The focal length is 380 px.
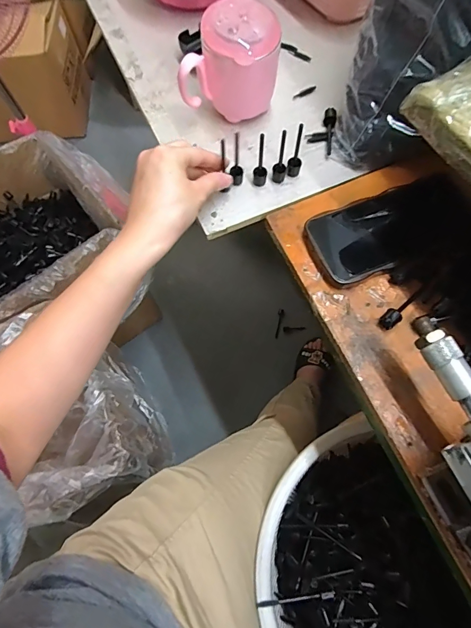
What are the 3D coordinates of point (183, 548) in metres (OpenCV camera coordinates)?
(-0.055, 0.248, 0.399)

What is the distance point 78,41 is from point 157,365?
118.8 cm

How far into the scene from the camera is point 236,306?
114.5cm

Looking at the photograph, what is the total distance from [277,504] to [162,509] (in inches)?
5.36

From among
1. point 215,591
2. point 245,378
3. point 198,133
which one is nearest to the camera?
point 215,591

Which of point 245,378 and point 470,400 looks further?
point 245,378

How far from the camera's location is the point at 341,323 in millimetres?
352

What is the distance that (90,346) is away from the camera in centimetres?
31.5

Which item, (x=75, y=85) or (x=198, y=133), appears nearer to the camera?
(x=198, y=133)

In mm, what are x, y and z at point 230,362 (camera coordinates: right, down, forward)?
(-15, 141, 1106)

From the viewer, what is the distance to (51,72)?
118.0cm

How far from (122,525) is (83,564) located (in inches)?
2.04

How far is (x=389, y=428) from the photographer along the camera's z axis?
0.317 metres

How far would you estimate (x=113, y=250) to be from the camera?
31.8 centimetres

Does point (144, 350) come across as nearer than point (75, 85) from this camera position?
Yes

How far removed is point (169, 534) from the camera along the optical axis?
0.403 metres

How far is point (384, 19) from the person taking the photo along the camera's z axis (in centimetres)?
33.2

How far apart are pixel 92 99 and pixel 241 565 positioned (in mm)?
1605

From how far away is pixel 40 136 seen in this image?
2.648 ft

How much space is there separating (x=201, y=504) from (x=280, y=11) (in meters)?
0.645

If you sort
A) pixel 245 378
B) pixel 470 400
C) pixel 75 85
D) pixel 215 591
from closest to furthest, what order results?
pixel 470 400, pixel 215 591, pixel 245 378, pixel 75 85

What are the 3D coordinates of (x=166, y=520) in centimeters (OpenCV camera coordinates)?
(-7.5, 22.6, 41.3)
